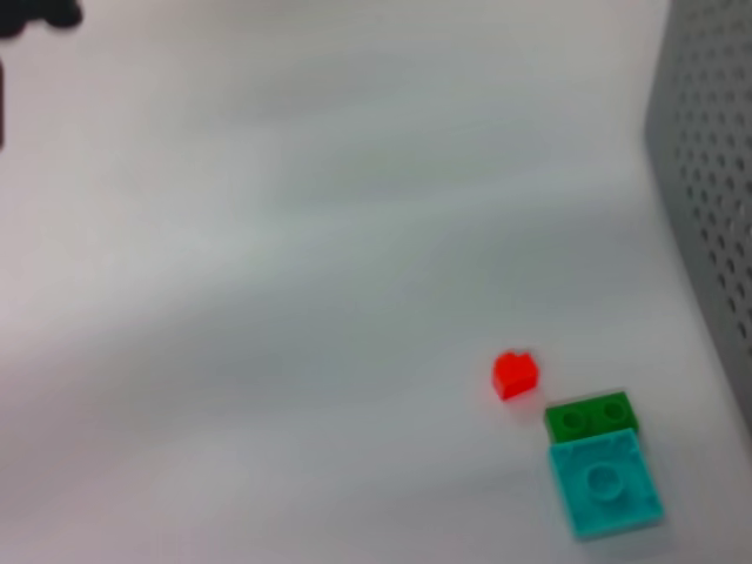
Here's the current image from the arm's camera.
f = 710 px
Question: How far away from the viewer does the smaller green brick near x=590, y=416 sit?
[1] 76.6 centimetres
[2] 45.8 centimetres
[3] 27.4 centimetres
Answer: [3] 27.4 centimetres

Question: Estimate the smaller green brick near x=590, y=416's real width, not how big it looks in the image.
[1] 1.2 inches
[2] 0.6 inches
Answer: [2] 0.6 inches

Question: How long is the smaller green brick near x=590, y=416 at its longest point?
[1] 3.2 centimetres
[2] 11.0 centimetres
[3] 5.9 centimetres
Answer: [1] 3.2 centimetres

